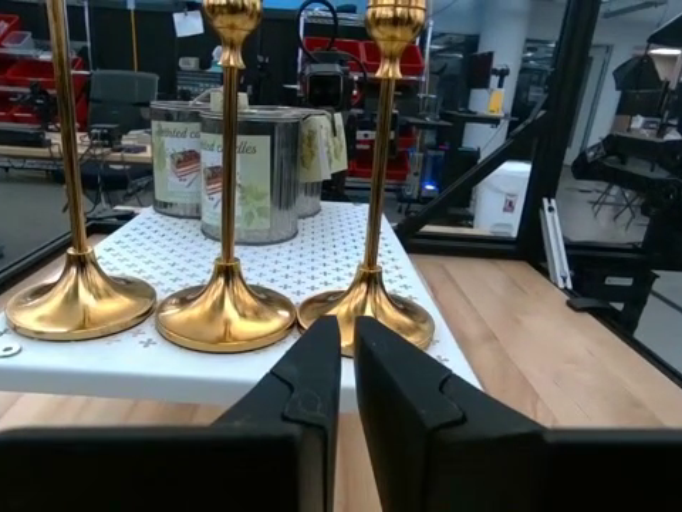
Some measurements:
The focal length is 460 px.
Point column 219, row 327 sits deeper in the scene than point column 330, row 380, by 4.9 inches.
The picture puts point column 250, row 59 at a depth of 162.0 inches.
The z-distance from the camera to point column 326, row 417 is 2.5 inches.
